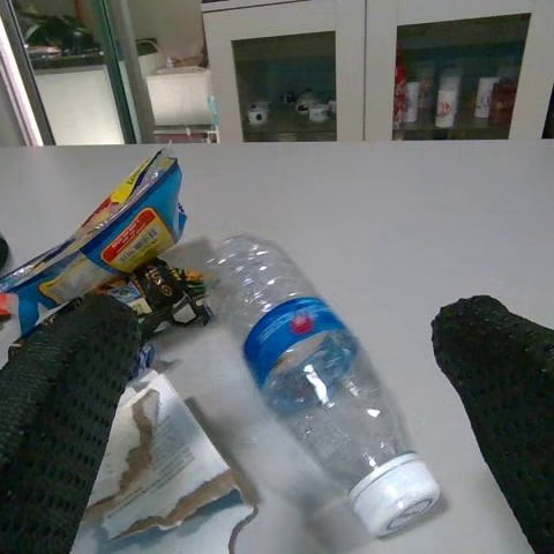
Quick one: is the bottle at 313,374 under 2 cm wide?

No

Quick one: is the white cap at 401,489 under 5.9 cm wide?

Yes

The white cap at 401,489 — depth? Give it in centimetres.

16.2 cm

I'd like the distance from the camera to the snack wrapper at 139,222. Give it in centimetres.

25.4 cm

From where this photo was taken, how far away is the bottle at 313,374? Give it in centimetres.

19.8 cm

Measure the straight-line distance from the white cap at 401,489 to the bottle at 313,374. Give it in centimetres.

5.6 cm

